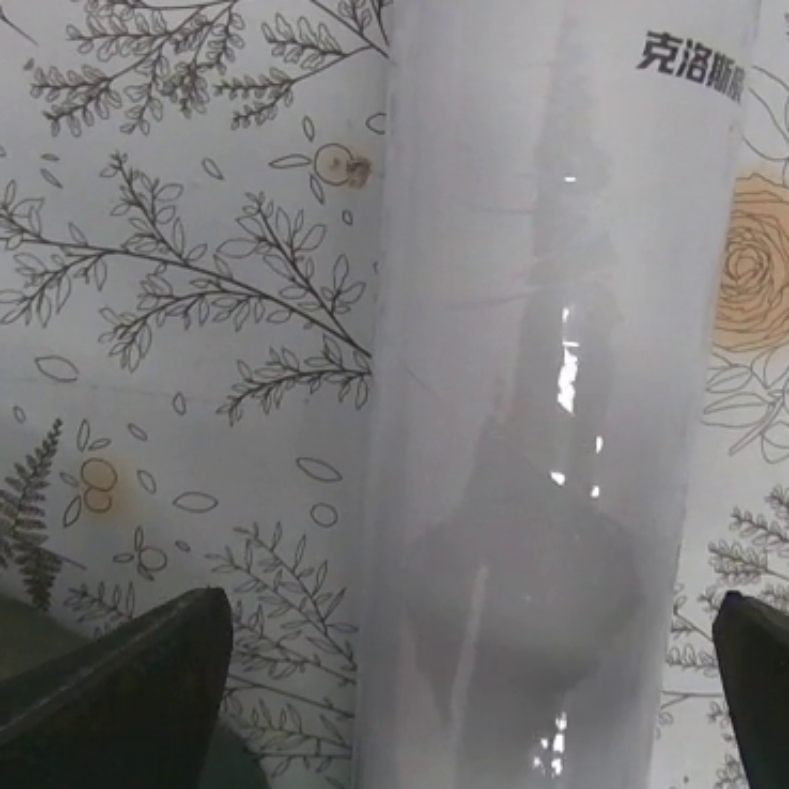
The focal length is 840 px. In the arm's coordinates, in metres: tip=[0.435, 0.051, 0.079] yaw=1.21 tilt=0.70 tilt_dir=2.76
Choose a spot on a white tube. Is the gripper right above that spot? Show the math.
White tube: at (567, 120)
Spot straight below the gripper: (473, 613)
Gap right in the picture ≈ 0.016 m
Gap up in the picture ≈ 0.081 m
Picture right, in the arm's axes = (cos(yaw), sin(yaw)) = (cos(1.21), sin(1.21)) = (0.353, 0.936)
Picture up, in the arm's axes = (-sin(yaw), cos(yaw)) = (-0.936, 0.353)
Move = gap right × picture right + gap up × picture up = 0.016 × (0.353, 0.936) + 0.081 × (-0.936, 0.353) = (-0.070, 0.044) m
Target = tip + move = (0.435, 0.051) + (-0.070, 0.044) = (0.365, 0.095) m
Distance to move = √((-0.070)² + 0.044²) = 0.083 m
Lined up (within 0.02 m)? 0.083 ≥ 0.02, so no
